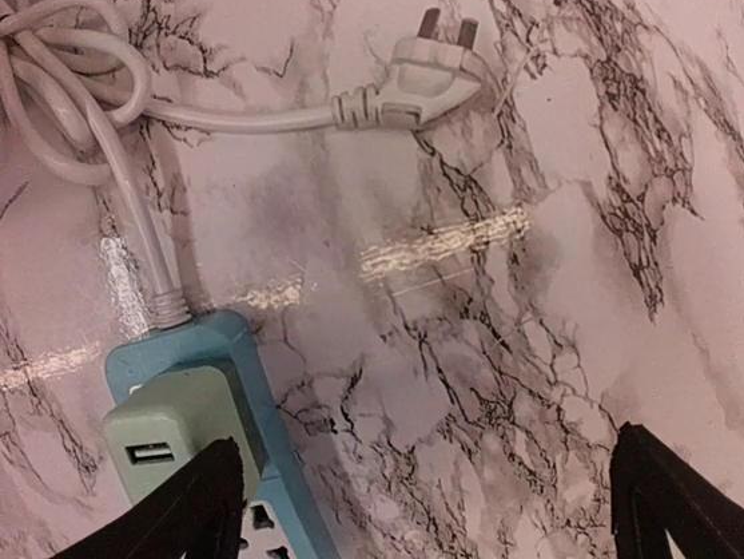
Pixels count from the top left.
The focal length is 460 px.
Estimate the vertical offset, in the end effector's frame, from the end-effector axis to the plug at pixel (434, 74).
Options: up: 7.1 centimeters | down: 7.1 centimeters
up: 7.1 centimeters

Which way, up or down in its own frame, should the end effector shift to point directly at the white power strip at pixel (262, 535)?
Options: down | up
down

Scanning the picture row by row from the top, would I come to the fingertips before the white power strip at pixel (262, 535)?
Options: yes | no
yes

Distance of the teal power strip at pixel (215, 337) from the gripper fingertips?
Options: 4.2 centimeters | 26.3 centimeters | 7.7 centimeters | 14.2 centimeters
7.7 centimeters

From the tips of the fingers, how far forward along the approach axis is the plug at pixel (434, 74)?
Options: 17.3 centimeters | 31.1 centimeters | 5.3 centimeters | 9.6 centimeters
9.6 centimeters

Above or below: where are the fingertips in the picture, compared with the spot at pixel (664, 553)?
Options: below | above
above

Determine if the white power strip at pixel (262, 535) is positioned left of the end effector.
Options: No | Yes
Yes

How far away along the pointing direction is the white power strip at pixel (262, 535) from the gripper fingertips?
1.2 centimeters

